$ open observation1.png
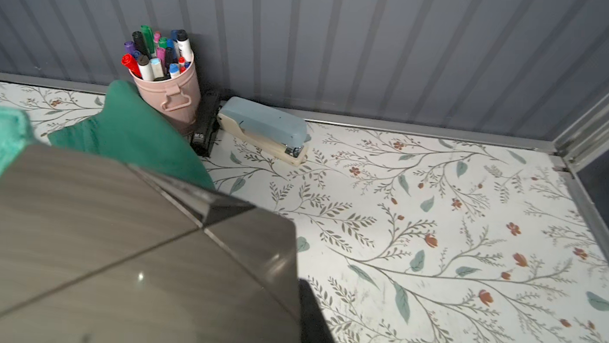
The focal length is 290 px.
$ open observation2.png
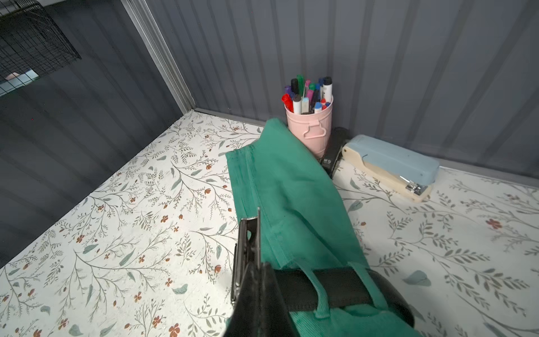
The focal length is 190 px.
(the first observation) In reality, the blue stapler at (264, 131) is 6.7 cm wide.
